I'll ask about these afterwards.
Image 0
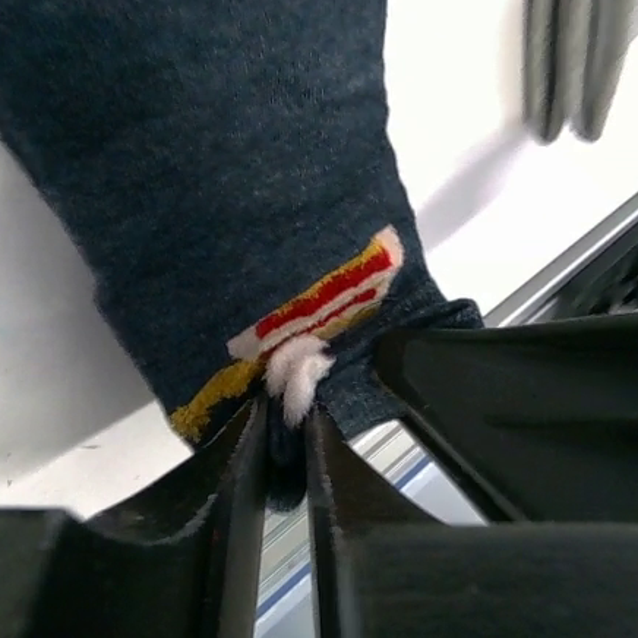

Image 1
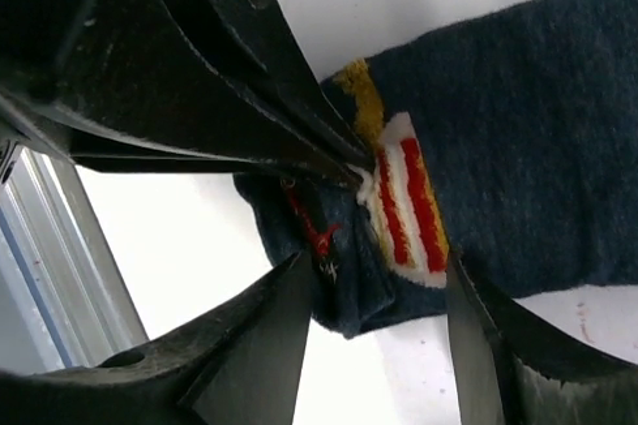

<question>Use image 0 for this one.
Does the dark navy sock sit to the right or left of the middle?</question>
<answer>Left.</answer>
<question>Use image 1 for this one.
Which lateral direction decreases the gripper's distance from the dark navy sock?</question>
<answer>Right.</answer>
